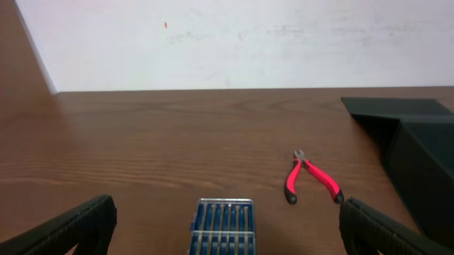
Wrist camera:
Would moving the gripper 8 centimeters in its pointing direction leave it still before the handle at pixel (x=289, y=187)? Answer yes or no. Yes.
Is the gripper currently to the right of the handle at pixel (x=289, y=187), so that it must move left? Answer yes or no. No.
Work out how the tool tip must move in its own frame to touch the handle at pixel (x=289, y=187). Right 8.0 centimeters, down 13.2 centimeters, forward 16.8 centimeters.
